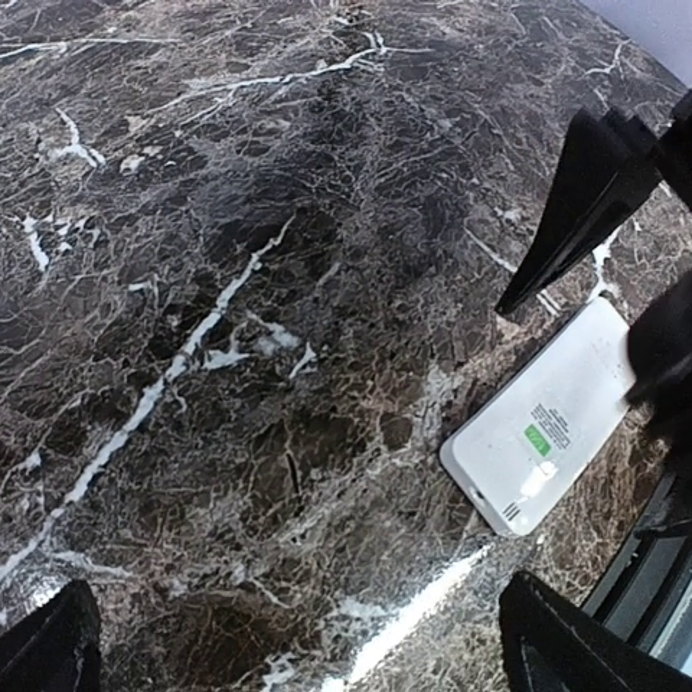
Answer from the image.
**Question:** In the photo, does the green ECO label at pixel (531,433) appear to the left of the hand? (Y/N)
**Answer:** N.

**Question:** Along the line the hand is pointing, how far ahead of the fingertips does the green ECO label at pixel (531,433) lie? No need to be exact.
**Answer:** About 105 mm.

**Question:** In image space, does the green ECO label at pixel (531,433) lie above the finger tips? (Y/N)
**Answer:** Y.

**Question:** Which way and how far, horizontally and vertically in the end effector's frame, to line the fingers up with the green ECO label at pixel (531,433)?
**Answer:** Right: 103 mm / down: 28 mm.

